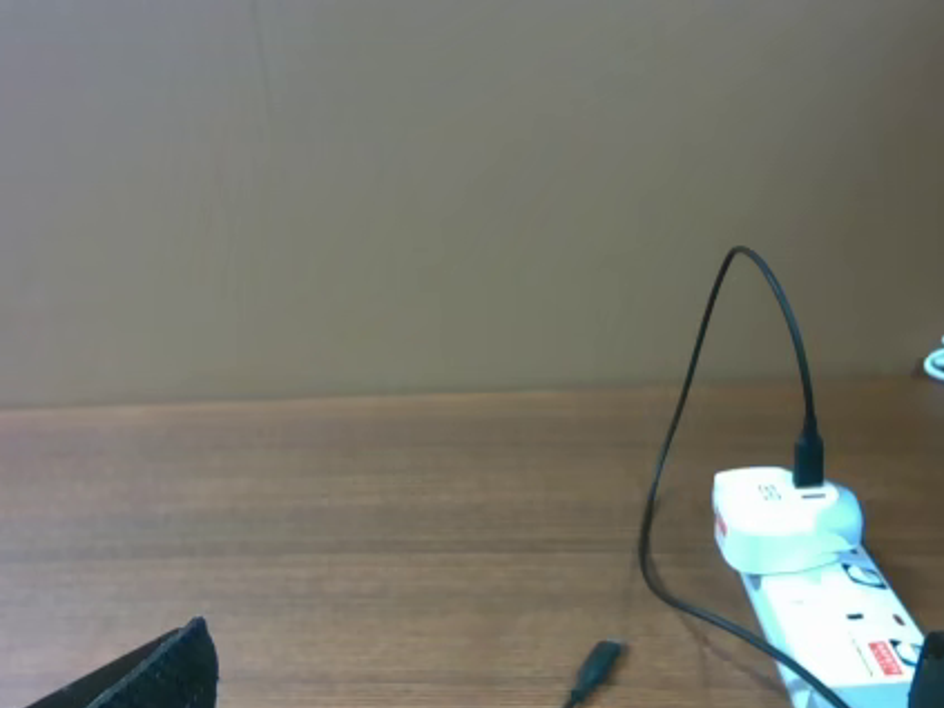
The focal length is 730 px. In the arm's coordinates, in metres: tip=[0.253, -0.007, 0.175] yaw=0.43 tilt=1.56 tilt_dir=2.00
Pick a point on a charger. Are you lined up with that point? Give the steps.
Charger: pixel (786, 523)
Where the gripper would land if it went straight down: below the picture
Error right in the picture ≈ 0.099 m
Error up in the picture ≈ 0.216 m
Picture right, in the arm's axes = (cos(yaw), sin(yaw)) = (cos(0.43), sin(0.43)) = (0.909, 0.417)
Picture up, in the arm's axes = (-sin(yaw), cos(yaw)) = (-0.417, 0.909)
Move = error right × picture right + error up × picture up = 0.099 × (0.909, 0.417) + 0.216 × (-0.417, 0.909) = (0.000, 0.238) m
New position = tip + move = (0.253, -0.007) + (0.000, 0.238) = (0.253, 0.231) m
Length of the move = √(0.000² + 0.238²) = 0.238 m
Lined up (within 0.02 m)? 0.238 ≥ 0.02, so no
